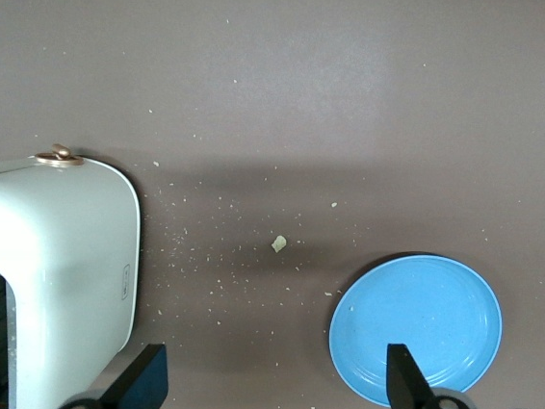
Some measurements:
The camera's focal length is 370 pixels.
Which way should a virtual pan shift the view, right or left, so that the toaster drifts toward the edge?
=> Right
If the blue plate at pixel x=426, y=302 were knocked straight sideways toward the farther of the photo's left and right edges, which edge would it head for, left or right?
=> Left
Which side should I shove the toaster from, right or left, so it slides out of the frame across the closer side edge?
=> Right
To set a sponge in the same half of the image as the blue plate at pixel x=426, y=302, should the robot put it in the right or left half?
=> Right
